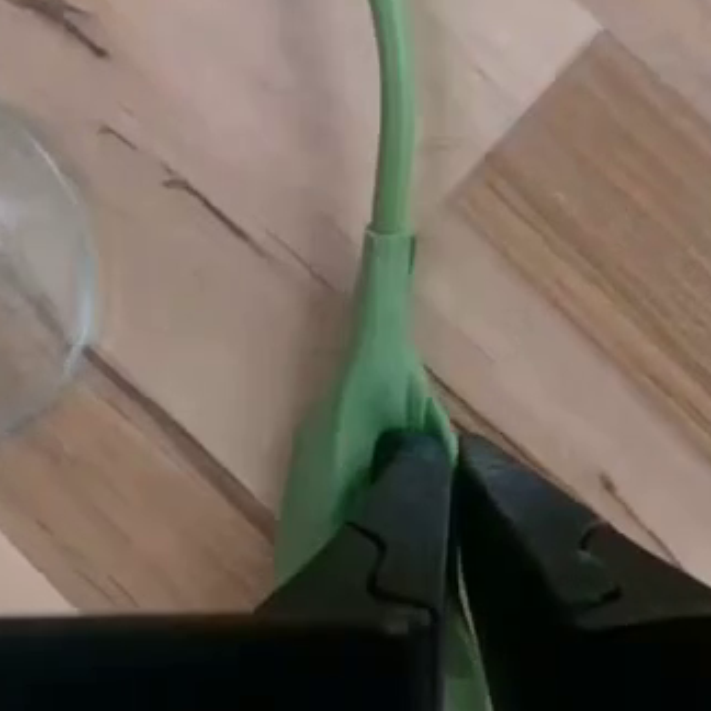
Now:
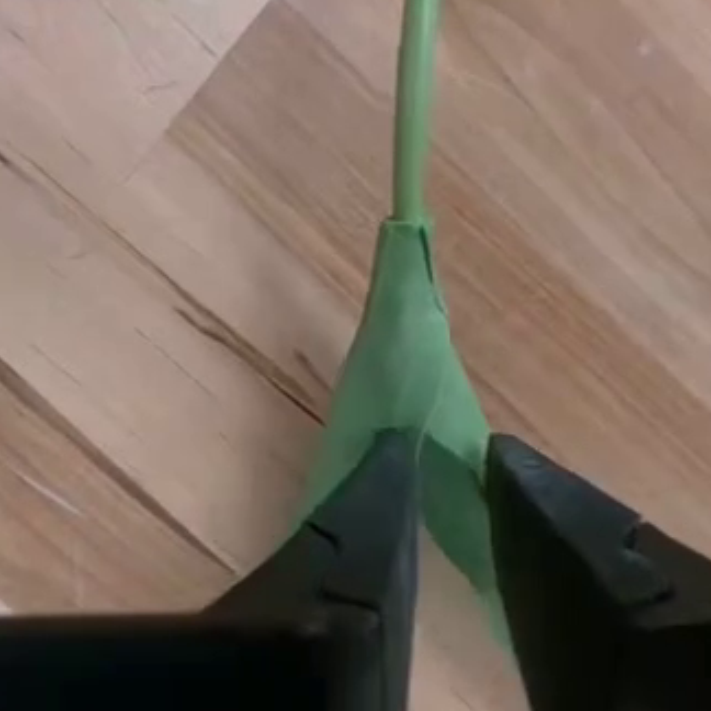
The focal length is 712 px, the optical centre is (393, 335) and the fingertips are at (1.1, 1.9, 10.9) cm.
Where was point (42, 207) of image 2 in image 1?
[281, 288]
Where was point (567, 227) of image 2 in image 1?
out of view
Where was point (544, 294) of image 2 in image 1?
out of view
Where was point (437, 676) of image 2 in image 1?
out of view
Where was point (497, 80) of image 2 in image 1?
out of view
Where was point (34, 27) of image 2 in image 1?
[287, 76]
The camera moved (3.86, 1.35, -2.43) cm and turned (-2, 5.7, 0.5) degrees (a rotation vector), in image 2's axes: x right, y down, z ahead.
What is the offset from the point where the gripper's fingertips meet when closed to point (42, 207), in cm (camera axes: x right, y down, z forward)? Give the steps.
In image 1: (281, 288)
Lens distortion: small
Corrected for the turn = (281, 288) rotated by (2, -5.7, -0.5) degrees = (206, 263)
Disparity in x = 206 − 42 = 164 px
Pixels from centre = 206 − 393 = -187 px
Depth = (focal length × move right − pixels from centre × move ahead) / disparity = (712 × 3.86 − (-187) × (-2.43)) / 164 = (2748.32 − 454.41) / 164 = 2293.91 / 164 = 14.0 cm
Right of the camera = (x − centre x) × depth / focal length = (42 − 393) × 14.0 / 712 = -6.9 cm
Down from the camera = (y − centre y) × depth / focal length = (207 − 335) × 14.0 / 712 = -2.5 cm
From the fingertips = (right, down, depth) − fingertips = (-6.9, -2.5, 14.0) − (1.1, 1.9, 10.9) = (-8.0, -4.4, 3.1) cm
If I closed now, would that point be between the fingertips? no
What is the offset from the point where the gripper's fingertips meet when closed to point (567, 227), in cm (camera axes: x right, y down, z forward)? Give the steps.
In image 1: out of view, so can't triangulate
Estimated depth ≈ 12.2 cm
Right of the camera = (x − centre x) × depth / focal length = (567 − 393) × 12.2 / 712 = 3.0 cm
Down from the camera = (y − centre y) × depth / focal length = (227 − 335) × 12.2 / 712 = -1.9 cm
From the fingertips = (right, down, depth) − fingertips = (3.0, -1.9, 12.2) − (1.1, 1.9, 10.9) = (1.9, -3.8, 1.3) cm
If I closed now, would that point be between the fingertips? no
